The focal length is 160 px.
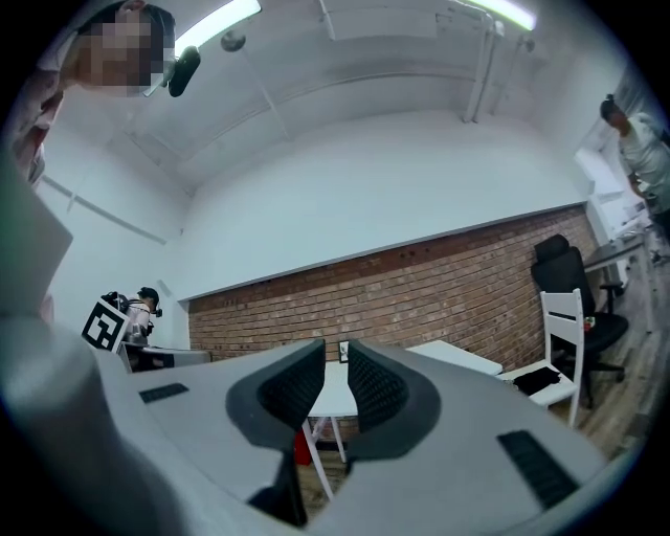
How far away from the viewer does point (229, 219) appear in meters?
1.419

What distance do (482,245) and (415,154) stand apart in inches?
37.96

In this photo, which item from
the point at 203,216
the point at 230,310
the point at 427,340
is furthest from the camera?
the point at 203,216

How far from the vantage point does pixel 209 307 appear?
4.419 feet

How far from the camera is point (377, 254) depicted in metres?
1.131

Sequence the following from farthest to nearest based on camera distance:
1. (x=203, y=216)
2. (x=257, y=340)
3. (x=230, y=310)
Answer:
(x=203, y=216) > (x=230, y=310) > (x=257, y=340)

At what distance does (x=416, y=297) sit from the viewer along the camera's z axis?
3.235ft

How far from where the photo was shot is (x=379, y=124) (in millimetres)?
1384

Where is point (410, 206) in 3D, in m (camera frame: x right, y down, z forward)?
(0.534, -0.421, 1.030)

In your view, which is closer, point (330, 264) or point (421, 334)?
point (421, 334)

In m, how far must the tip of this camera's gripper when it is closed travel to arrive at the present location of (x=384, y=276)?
1.029

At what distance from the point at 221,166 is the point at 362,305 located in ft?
8.291

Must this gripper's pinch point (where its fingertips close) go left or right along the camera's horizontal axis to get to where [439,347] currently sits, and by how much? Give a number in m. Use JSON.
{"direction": "right", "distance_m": 0.597}

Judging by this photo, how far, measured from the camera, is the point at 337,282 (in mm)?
1140

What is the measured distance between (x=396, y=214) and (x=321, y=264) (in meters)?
0.629

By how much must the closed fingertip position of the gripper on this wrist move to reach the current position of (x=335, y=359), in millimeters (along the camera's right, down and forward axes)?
(3, 587, 875)

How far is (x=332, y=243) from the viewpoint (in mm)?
1079

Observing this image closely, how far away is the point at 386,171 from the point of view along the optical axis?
1.165 meters

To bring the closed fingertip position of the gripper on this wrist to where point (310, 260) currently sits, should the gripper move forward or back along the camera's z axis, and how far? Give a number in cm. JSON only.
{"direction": "forward", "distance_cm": 97.3}

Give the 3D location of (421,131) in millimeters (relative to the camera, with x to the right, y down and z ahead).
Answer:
(894, -1410, 1241)

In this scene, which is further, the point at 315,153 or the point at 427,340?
the point at 315,153

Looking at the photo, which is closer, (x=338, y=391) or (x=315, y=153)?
(x=338, y=391)

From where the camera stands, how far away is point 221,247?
133.2 centimetres

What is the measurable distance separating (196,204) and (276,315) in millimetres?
2068

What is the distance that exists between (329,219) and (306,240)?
9.06 inches

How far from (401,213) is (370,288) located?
1.884 ft

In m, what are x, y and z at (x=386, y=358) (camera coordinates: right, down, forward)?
(0.028, 0.052, 0.079)
